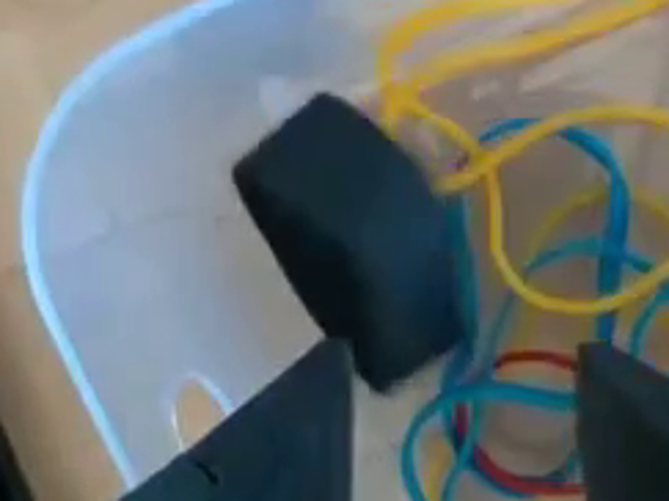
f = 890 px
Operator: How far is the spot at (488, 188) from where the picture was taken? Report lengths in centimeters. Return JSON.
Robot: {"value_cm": 17.1}
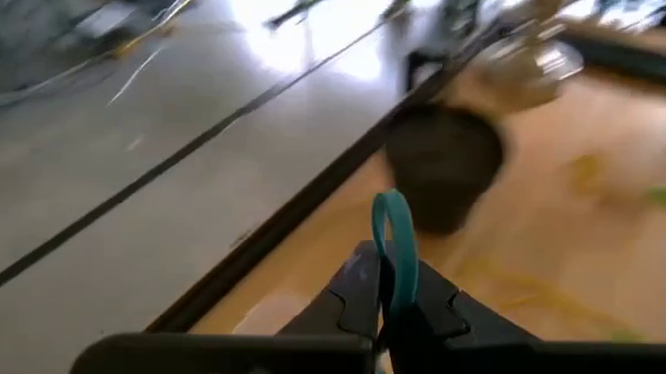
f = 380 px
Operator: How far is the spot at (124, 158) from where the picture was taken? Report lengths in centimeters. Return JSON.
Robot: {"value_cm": 181.4}
